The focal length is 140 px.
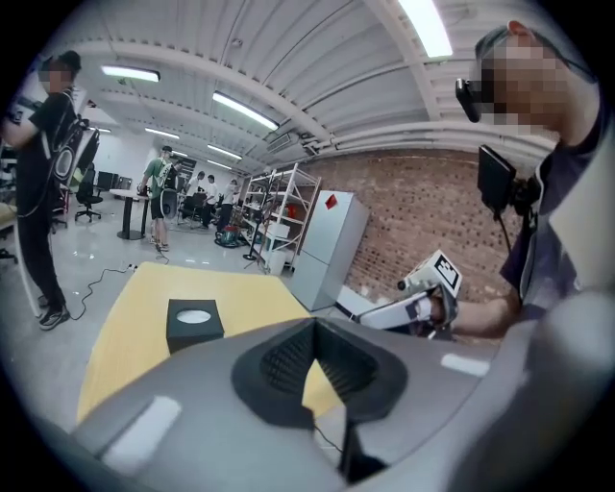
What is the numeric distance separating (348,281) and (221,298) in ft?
5.946

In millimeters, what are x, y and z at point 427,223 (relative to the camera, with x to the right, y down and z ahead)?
(1284, -255, 1351)

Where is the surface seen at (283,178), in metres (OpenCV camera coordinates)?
(-0.560, -1.397, 2.779)

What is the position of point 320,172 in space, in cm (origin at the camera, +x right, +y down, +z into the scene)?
(18.9, -152.7, 279.6)

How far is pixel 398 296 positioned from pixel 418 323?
163.0 centimetres

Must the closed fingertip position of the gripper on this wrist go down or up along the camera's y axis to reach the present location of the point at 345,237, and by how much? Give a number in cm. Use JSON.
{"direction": "up", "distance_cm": 15.1}

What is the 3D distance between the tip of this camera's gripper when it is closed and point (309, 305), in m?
1.731

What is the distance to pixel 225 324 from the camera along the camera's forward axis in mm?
336

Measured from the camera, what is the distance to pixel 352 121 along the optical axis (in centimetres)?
189.2

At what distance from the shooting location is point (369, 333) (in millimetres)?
76

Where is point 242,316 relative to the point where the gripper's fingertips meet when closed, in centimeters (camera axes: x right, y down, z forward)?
(-21.6, 16.1, 28.1)

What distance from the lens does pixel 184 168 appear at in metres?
4.279

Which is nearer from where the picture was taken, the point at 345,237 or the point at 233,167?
the point at 345,237

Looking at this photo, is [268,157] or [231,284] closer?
[231,284]

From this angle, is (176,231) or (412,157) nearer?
(412,157)

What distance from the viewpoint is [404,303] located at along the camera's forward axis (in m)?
0.157

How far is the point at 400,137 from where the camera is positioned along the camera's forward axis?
4.536 ft

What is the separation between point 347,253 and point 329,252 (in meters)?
0.311

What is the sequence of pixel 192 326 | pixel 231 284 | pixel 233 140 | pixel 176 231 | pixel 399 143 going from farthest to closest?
pixel 233 140, pixel 176 231, pixel 399 143, pixel 231 284, pixel 192 326

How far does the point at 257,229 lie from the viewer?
8.855 feet

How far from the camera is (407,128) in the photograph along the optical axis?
3.884 feet

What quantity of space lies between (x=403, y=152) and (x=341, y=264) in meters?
1.772

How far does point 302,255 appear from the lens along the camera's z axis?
190.1cm

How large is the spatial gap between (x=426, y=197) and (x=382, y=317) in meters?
1.852

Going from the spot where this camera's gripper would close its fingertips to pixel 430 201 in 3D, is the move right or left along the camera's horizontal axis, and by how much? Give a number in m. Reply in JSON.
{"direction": "right", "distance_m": 1.336}

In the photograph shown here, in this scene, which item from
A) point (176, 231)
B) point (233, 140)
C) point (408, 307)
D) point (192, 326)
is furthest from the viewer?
point (233, 140)

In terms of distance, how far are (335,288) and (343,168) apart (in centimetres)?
202.0
